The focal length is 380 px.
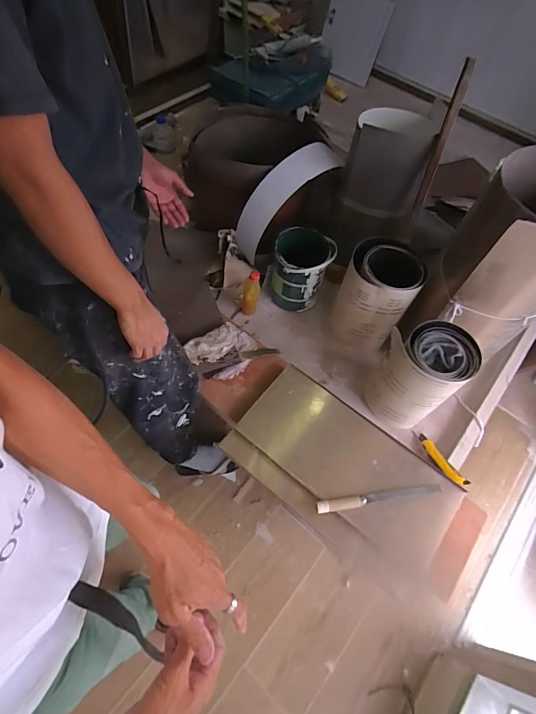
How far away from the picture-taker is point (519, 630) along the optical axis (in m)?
1.22

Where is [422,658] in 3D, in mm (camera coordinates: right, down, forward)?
(449, 876, 1090)

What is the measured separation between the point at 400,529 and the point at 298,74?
1865mm

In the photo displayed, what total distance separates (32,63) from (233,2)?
2464mm

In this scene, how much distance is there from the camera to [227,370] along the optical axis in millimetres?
1057

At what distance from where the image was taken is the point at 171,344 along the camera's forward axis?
0.87 m

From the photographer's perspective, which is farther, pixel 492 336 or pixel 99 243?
pixel 492 336

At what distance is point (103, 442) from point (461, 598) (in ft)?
4.16

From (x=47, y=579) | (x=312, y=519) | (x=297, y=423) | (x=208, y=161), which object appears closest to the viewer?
(x=47, y=579)

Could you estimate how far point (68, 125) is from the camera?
1.631 feet

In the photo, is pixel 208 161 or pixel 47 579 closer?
pixel 47 579

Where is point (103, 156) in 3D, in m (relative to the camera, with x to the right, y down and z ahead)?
(-0.237, -0.289, 0.541)

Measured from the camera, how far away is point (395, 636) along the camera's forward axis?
114.0 centimetres

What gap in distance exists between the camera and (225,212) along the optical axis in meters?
1.27

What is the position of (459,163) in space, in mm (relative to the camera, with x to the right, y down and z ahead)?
(1011, -1022, 1979)

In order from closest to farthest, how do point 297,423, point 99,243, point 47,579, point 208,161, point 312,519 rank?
point 47,579, point 99,243, point 312,519, point 297,423, point 208,161

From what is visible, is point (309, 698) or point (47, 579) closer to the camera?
point (47, 579)

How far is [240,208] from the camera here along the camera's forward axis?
1228 millimetres

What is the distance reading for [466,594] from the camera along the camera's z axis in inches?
46.81

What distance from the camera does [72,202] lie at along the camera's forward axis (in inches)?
18.99

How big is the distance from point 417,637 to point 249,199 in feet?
4.68

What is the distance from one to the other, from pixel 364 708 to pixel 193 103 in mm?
2444

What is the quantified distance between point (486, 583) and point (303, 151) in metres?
1.53
